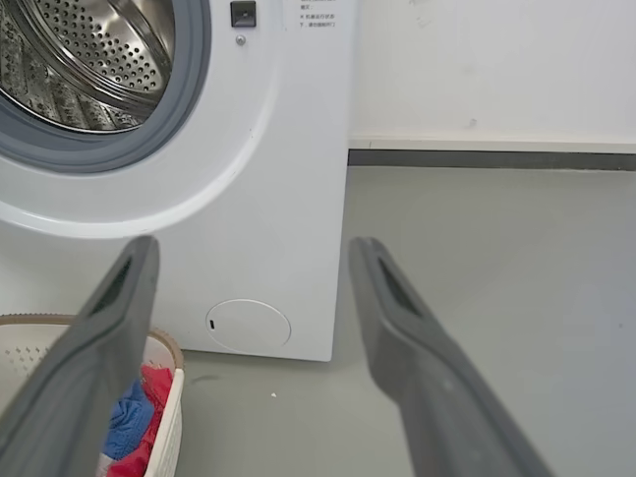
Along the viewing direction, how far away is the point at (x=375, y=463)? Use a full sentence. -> The distance from the camera to the point at (x=375, y=463) is 0.605 m.
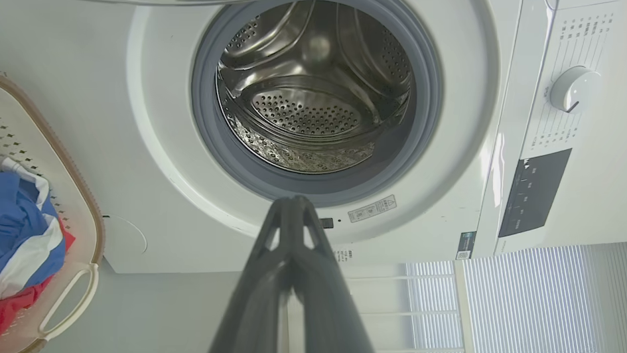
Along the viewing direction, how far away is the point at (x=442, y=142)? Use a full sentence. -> The distance from the camera to the point at (x=442, y=142) is 0.472 m.
